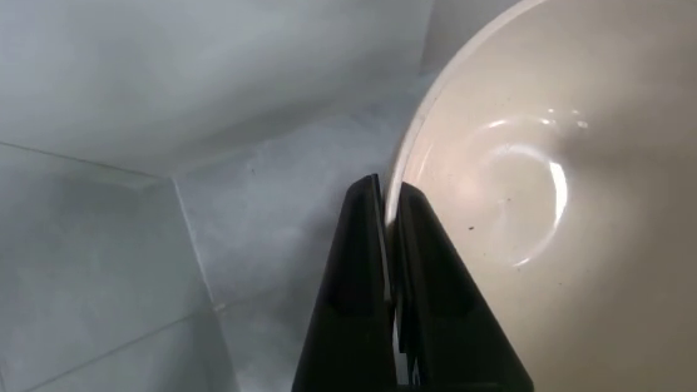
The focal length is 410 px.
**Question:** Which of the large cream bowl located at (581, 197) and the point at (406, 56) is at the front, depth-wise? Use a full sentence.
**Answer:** The nearer to the camera, of the large cream bowl located at (581, 197) and the point at (406, 56), is the large cream bowl located at (581, 197).

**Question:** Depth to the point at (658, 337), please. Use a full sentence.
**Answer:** The depth at the point at (658, 337) is 5.6 inches.

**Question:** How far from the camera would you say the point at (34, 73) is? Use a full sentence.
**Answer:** In camera coordinates, the point at (34, 73) has a depth of 10.6 inches.

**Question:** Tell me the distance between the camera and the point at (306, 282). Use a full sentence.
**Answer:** Judging by eye, the point at (306, 282) is 27.3 inches from the camera.

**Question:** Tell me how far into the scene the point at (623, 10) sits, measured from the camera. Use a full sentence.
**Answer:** The distance between the camera and the point at (623, 10) comes out to 4.7 inches.

